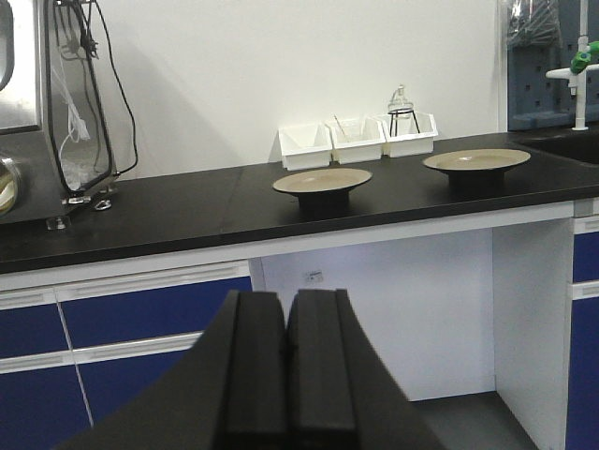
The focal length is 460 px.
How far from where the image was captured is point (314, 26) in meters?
1.512

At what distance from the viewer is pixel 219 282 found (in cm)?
94.7

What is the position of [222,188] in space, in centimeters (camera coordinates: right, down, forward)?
(-18.3, -4.5, 128.7)

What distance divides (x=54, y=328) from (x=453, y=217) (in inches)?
32.87

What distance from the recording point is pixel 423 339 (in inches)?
55.09

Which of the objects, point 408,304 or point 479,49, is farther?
point 479,49

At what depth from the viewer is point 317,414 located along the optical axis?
0.233 feet

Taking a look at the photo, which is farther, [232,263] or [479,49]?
[479,49]

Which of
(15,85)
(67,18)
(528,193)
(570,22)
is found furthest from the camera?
(570,22)

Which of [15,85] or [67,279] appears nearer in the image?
[67,279]

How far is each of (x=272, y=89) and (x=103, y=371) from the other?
3.269 feet

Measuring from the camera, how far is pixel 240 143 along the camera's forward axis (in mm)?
1605

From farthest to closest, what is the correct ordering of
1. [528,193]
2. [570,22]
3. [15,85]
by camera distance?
1. [570,22]
2. [15,85]
3. [528,193]

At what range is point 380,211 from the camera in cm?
91.6

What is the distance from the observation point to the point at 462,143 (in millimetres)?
1500

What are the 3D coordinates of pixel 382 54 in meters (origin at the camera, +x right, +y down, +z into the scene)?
(0.313, -0.498, 1.542)

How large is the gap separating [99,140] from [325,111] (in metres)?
0.730

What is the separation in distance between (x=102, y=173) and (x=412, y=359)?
3.567 feet

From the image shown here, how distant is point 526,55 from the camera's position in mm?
1523

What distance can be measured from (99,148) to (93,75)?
0.733 ft

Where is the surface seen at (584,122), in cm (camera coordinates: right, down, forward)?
(92.5, -25.8, 145.5)

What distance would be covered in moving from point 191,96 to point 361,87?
57.4 cm

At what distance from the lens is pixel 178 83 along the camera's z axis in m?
1.547
